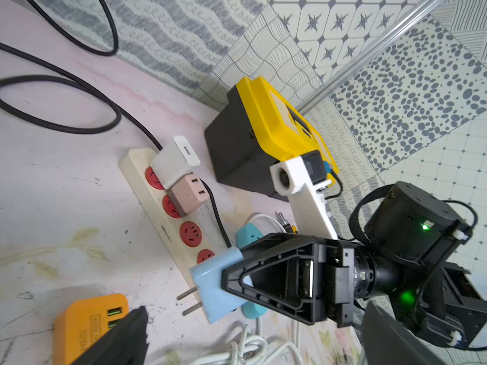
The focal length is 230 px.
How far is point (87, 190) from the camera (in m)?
0.273
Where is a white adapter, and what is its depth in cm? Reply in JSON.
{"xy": [174, 162], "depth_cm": 30.6}
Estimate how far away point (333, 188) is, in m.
0.781
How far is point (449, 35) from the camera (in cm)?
62.9
